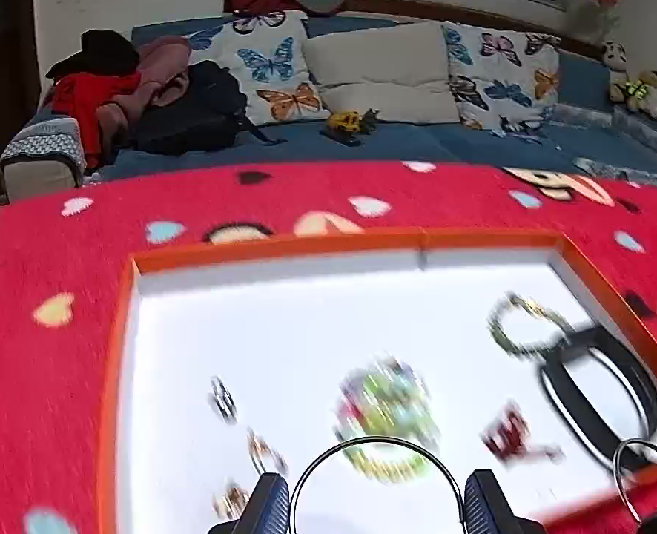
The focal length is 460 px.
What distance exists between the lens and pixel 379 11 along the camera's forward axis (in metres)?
1.937

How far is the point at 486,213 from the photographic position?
384mm

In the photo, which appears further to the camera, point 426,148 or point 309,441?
point 426,148

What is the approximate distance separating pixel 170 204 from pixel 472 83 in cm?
164.5

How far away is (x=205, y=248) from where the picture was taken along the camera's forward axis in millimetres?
261

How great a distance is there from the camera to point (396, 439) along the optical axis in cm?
19.0

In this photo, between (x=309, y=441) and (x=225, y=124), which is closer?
(x=309, y=441)

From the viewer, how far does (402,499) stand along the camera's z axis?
0.564 ft

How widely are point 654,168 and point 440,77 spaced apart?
0.997 meters

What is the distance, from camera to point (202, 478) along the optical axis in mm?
175

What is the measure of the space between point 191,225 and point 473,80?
5.488 feet

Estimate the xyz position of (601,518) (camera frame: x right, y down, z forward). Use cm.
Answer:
(13.0, 11.5, 16.4)

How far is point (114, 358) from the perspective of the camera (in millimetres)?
194

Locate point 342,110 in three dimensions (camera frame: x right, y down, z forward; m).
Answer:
(0.038, -0.568, 1.582)

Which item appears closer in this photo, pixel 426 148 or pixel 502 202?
pixel 502 202

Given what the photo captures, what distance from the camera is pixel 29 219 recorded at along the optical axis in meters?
0.361

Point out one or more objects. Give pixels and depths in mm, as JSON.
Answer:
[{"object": "orange tray", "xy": [121, 322], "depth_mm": 215}]

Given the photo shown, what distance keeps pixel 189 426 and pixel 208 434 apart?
0.035ft
